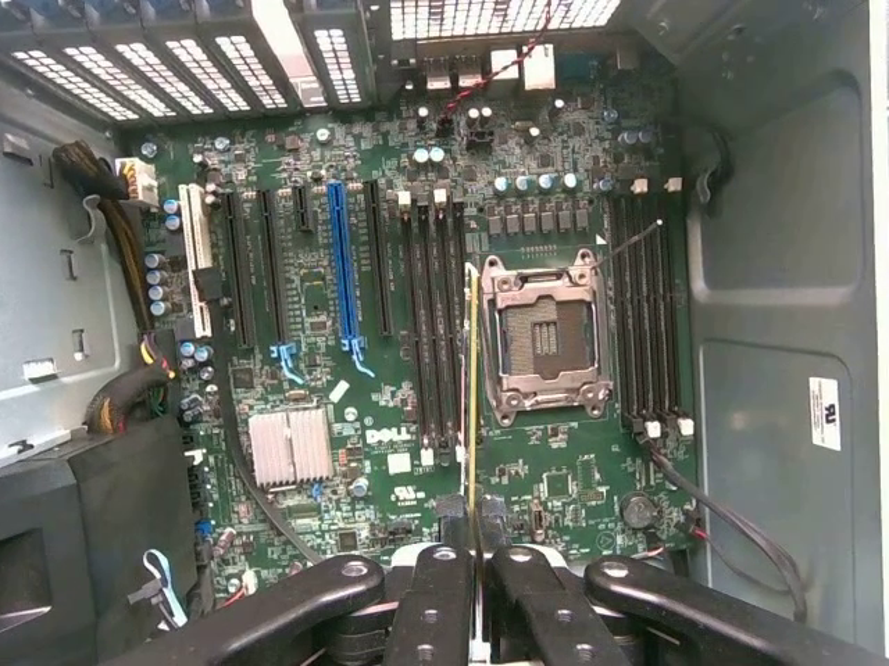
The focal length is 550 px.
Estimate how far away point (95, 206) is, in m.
0.276
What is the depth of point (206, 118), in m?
0.312
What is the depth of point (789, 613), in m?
0.268
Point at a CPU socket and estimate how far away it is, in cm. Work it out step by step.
Pixel: (545, 322)
Edges: (539, 268), (550, 407)
Span in the image = √((550 - 539)² + (407 - 268)²) = 139 px
True span ≈ 8.4 cm
Distance from the camera = focal length × true span / span in the image = 550 × 8.4 / 139 = 33.2 cm
